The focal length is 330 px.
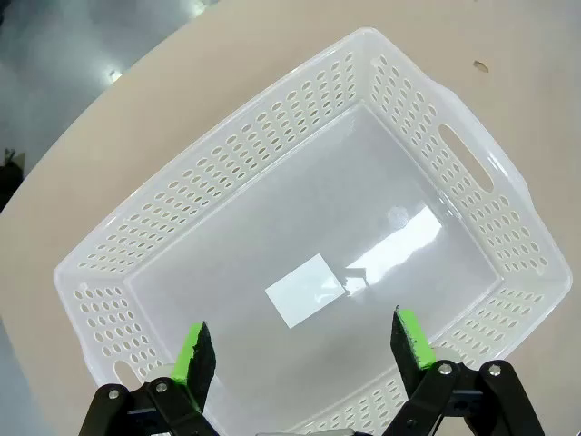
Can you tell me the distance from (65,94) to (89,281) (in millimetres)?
1716

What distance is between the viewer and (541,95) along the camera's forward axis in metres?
0.227

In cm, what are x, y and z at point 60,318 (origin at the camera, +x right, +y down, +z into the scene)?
(-23.7, 9.9, 27.1)

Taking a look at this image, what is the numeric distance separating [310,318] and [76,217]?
0.244 metres

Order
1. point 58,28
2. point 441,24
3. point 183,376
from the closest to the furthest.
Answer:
point 183,376, point 441,24, point 58,28

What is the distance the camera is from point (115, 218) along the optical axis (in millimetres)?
193

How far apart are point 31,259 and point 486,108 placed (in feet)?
1.576

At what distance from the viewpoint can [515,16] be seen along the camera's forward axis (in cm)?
23.9

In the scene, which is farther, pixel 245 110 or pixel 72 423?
pixel 72 423

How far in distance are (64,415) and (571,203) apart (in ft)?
1.810

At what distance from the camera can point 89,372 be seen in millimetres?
259

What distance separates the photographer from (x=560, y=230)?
0.211m

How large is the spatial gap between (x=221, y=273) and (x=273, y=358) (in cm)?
7.7

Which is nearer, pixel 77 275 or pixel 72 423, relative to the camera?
pixel 77 275

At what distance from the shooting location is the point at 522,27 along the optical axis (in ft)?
0.777

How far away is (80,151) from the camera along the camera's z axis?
0.949 ft

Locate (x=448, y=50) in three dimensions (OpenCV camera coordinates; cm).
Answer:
(14.4, -15.6, 24.6)

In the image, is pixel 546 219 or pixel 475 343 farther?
pixel 546 219

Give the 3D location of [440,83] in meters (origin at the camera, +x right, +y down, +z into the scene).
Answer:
(0.128, -0.119, 0.243)

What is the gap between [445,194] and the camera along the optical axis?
0.761ft

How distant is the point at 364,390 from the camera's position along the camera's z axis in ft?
0.730

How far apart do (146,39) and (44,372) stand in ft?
5.136

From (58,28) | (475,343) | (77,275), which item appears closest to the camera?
(475,343)
